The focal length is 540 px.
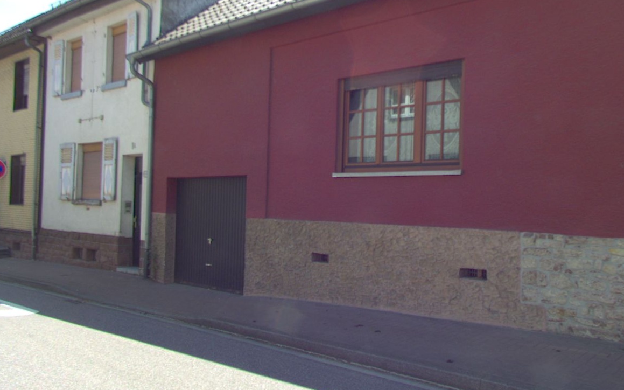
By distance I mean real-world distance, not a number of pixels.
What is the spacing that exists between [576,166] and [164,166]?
8.11m

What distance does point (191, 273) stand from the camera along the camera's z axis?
11.0 metres

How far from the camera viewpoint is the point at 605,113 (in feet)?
19.1

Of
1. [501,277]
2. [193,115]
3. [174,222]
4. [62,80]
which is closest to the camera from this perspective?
[501,277]

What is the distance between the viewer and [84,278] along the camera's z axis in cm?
1184

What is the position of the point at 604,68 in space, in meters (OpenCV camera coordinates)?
(3.25, -1.36, 5.81)

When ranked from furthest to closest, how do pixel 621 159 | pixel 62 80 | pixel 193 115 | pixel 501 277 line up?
pixel 62 80 > pixel 193 115 > pixel 501 277 > pixel 621 159

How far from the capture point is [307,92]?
8.86 metres

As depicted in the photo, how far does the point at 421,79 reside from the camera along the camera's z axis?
750cm

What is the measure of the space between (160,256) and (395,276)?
5.69 metres

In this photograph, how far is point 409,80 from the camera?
767 centimetres

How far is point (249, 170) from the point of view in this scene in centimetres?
962

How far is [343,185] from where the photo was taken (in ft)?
27.1

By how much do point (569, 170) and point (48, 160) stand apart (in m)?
13.7

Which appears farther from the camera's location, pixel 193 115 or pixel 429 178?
pixel 193 115

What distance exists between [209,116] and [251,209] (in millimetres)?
2106

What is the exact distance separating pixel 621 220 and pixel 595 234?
296mm

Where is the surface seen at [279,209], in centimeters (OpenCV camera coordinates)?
(-54, 25, 915)

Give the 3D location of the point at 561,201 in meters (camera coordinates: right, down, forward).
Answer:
(2.91, 0.07, 6.10)

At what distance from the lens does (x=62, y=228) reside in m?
14.4

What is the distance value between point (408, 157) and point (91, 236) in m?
8.70

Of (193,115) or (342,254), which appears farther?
(193,115)
